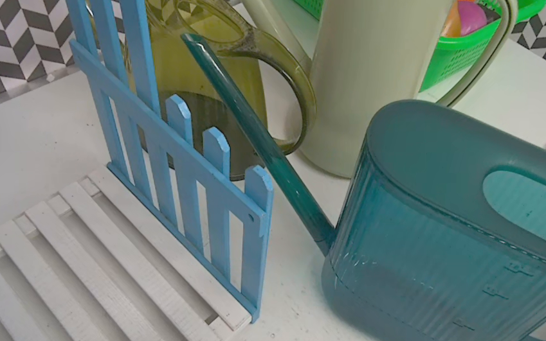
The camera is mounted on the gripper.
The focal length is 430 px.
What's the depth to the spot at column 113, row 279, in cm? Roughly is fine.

About 38 cm.

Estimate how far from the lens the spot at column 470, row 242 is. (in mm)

About 248 mm.

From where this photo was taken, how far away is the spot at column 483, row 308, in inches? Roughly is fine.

About 11 in.

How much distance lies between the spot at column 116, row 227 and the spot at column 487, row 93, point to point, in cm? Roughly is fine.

About 51 cm.

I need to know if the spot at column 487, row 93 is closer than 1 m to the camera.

Yes.

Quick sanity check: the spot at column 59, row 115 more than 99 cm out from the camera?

No.

